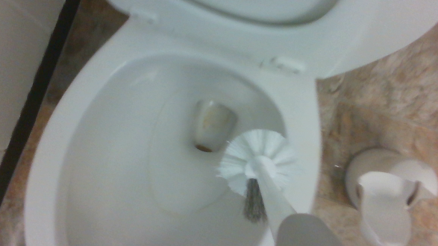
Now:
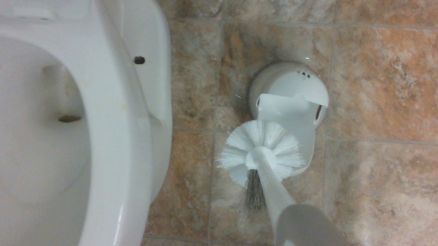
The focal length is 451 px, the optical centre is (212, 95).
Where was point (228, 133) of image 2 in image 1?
[320, 197]
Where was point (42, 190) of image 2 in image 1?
[179, 201]
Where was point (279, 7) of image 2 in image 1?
[390, 101]
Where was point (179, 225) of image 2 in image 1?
out of view
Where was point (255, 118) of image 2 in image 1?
[349, 191]
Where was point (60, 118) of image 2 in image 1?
[196, 146]
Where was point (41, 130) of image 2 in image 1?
[183, 150]
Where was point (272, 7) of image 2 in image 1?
[384, 99]
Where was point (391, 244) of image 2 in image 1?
out of view
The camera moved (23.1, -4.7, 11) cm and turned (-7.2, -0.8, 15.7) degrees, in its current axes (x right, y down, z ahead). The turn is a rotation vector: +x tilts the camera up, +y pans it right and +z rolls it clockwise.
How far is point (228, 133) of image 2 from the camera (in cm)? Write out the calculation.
Same point in image 1: (320, 197)
Lens distortion: small
With the camera's turn undone = (320, 197) rotated by (7.2, 0.8, -15.7) degrees = (341, 107)
Parallax in x = 341 − 228 = 113 px
Pixels from centre = 341 − 212 = 129 px
Depth = (focal length × move right − pixels from centre × move ahead) ÷ parallax = (451 × 23.1 − 129 × 11) ÷ 113 = (10418.1 − 1419) ÷ 113 = 8999.1 ÷ 113 = 79.6 cm
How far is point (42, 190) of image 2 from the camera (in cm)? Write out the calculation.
Same point in image 1: (179, 201)
Lens distortion: small
With the camera's turn undone = (179, 201) rotated by (7.2, 0.8, -15.7) degrees = (208, 147)
Parallax in x = 208 − 42 = 166 px
Pixels from centre = 208 − 212 = -4 px
Depth = (focal length × move right − pixels from centre × move ahead) ÷ parallax = (451 × 23.1 − (-4) × 11) ÷ 166 = (10418.1 − (-44)) ÷ 166 = 10462.1 ÷ 166 = 63.0 cm
